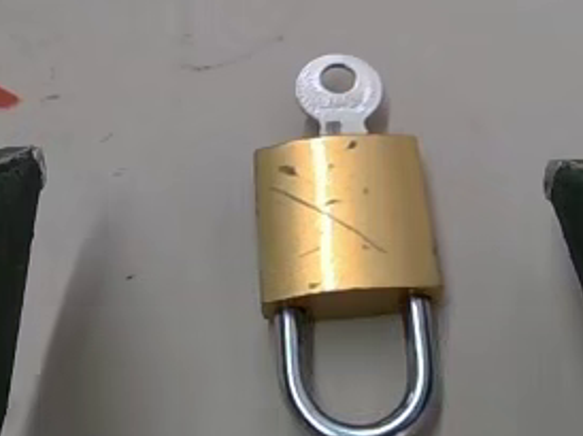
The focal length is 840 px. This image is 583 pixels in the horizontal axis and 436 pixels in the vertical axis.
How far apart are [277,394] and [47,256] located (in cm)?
3.6

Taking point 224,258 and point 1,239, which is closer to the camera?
point 1,239

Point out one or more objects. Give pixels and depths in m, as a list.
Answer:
- brass padlock (345, 222): 0.106 m

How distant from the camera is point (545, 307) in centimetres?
10.6

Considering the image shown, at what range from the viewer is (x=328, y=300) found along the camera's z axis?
104mm

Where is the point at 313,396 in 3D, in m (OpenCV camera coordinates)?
(0.003, 0.021, 0.103)

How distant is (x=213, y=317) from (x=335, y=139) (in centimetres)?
2.8

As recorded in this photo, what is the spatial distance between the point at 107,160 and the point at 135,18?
0.027m

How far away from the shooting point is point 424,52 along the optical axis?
0.126 meters

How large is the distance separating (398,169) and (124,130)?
40 millimetres

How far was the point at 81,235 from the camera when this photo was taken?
11.4 cm

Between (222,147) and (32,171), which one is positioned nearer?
(32,171)

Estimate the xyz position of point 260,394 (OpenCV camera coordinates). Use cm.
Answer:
(-0.4, 2.1, 10.3)

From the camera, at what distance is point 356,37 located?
12.8 centimetres

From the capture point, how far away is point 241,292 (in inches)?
4.29

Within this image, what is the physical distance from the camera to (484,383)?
0.336 ft

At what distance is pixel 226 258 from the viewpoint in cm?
11.1
